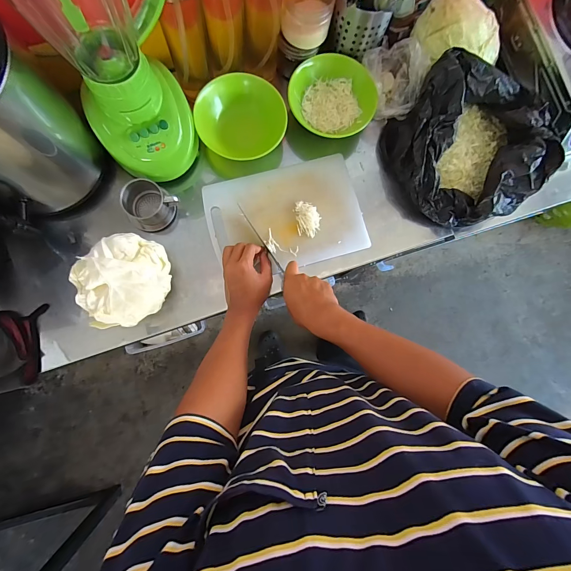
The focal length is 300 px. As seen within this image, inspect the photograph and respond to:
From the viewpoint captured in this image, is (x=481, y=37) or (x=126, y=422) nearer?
(x=481, y=37)

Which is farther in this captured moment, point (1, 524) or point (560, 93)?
point (1, 524)

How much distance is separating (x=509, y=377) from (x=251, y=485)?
5.205 ft

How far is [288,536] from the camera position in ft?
0.692

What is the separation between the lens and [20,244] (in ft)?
1.820

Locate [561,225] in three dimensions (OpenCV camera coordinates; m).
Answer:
(1.256, -0.274, 1.374)

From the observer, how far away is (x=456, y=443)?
0.842 ft

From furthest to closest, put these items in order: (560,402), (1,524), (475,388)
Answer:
(560,402) → (1,524) → (475,388)

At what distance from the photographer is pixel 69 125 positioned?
497mm

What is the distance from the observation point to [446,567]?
174 millimetres

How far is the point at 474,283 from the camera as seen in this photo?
142.9 cm

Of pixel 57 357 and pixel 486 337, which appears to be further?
pixel 486 337

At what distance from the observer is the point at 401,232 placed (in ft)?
2.072

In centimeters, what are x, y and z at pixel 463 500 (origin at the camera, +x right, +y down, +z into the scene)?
(11.9, 14.4, 20.2)

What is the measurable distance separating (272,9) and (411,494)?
684mm

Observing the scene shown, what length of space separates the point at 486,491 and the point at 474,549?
0.042 m

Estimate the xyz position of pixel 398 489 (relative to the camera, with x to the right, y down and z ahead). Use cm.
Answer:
(8.5, 15.3, 22.7)

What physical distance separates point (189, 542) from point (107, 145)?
591mm

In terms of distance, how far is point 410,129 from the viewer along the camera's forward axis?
57.7 centimetres

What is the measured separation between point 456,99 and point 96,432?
1.601 metres

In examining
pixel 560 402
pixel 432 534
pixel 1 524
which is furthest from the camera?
pixel 560 402

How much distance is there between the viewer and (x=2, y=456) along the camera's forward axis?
1174 millimetres

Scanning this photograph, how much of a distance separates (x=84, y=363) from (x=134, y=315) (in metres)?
1.004
